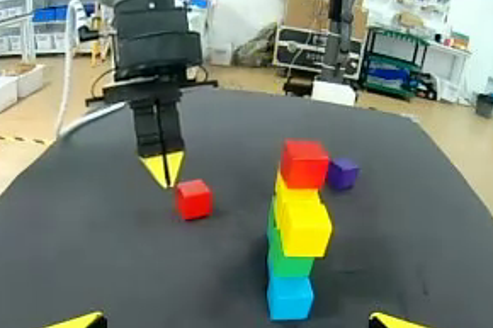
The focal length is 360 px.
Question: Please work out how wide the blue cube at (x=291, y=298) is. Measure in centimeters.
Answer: Somewhere near 3.5 cm.

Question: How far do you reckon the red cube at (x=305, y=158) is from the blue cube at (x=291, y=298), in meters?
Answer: I get 0.109 m.

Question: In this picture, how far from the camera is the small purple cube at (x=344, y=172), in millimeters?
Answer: The camera is 460 mm from the small purple cube at (x=344, y=172).

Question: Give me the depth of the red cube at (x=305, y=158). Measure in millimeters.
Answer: Somewhere near 273 mm.

